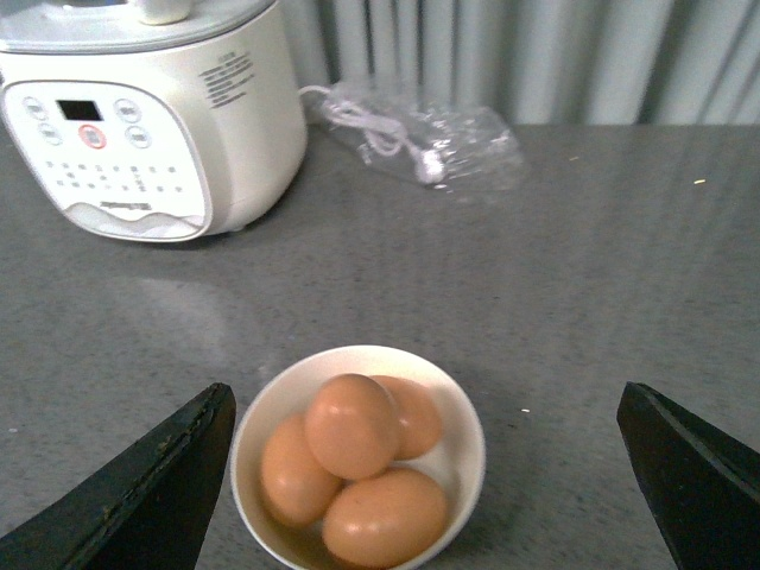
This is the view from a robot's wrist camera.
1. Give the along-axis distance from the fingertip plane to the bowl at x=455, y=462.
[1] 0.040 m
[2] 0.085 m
[2] 0.085 m
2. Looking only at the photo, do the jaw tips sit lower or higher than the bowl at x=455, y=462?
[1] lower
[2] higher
[2] higher
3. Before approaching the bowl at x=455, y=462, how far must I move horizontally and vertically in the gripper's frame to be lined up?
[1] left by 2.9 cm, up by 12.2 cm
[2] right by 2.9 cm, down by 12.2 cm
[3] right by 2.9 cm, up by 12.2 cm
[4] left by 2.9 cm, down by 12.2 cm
[2] right by 2.9 cm, down by 12.2 cm
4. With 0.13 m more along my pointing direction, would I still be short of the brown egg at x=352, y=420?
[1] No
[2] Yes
[1] No
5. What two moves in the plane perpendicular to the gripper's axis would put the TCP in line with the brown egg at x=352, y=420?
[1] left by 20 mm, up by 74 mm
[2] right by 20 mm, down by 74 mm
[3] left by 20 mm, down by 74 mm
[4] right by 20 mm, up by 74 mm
[3] left by 20 mm, down by 74 mm
